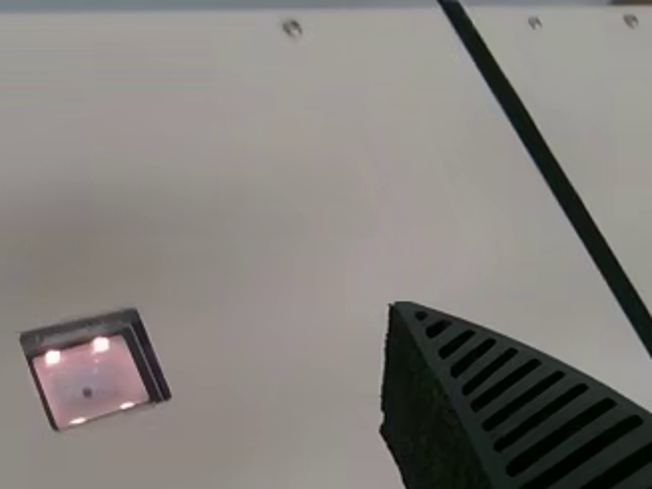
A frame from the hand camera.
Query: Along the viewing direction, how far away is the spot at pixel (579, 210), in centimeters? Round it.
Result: 60 cm
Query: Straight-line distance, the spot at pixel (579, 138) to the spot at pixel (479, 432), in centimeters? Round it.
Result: 59 cm
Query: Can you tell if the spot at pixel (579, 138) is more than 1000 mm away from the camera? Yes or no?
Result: no
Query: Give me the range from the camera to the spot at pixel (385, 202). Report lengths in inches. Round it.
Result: 20 in
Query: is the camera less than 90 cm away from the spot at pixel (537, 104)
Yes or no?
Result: yes
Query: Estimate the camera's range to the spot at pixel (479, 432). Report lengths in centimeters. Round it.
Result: 10 cm
